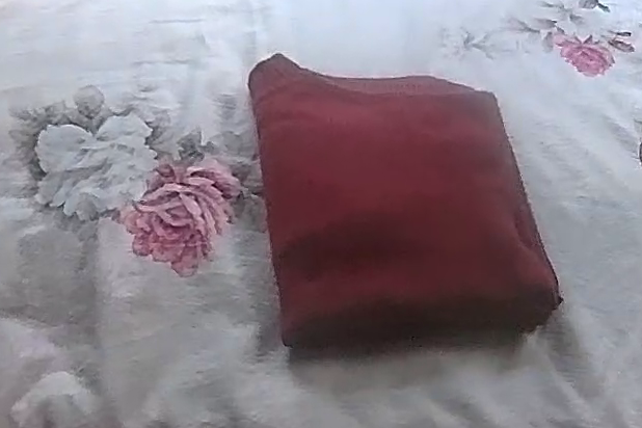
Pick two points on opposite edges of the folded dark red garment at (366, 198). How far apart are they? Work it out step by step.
Actual size ≈ 23.5 cm
Opposite edges: (266, 211), (521, 179)
Apparent size = sqrt((521 - 266)^2 + (211 - 179)^2) = 257 px
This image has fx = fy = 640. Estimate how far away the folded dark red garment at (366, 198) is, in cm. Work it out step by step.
Distance from the camera = focal length * actual size / apparent size = 640 * 23.5 / 257 = 58.5 cm
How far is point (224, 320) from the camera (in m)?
0.50
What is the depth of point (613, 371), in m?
0.51
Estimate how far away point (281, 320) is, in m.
0.50
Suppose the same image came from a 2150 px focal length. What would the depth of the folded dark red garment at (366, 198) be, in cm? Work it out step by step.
Distance from the camera = focal length * actual size / apparent size = 2150 * 23.5 / 257 = 196.6 cm
